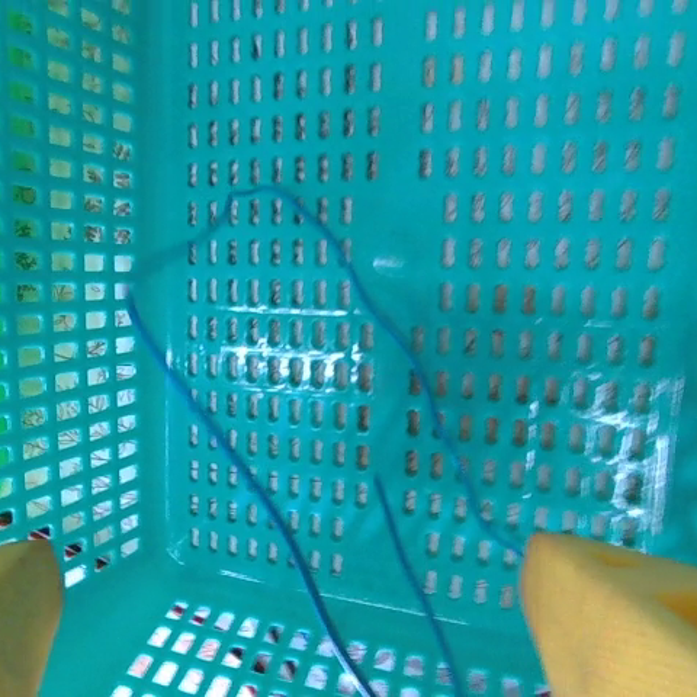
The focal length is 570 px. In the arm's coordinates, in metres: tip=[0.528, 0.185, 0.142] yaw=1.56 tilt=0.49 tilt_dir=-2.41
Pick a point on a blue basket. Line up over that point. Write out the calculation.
Blue basket: pixel (21, 291)
Going straight down, the gripper lands at: (400, 418)
Error right in the picture ~ -0.115 m
Error up in the picture ~ 0.049 m
Picture right, in the arm's axes = (cos(yaw), sin(yaw)) = (cos(1.56), sin(1.56)) = (0.011, 1.000)
Picture up, in the arm's axes = (-sin(yaw), cos(yaw)) = (-1.000, 0.011)
Move = error right * picture right + error up * picture up = -0.115 * (0.011, 1.000) + 0.049 * (-1.000, 0.011) = (-0.050, -0.114) m
Goal = tip + move = (0.528, 0.185) + (-0.050, -0.114) = (0.478, 0.071) m
Length of the move = sqrt((-0.050)**2 + (-0.114)**2) = 0.124 m
Lined up to begin with (within 0.02 m)? 0.124 >= 0.02, so no
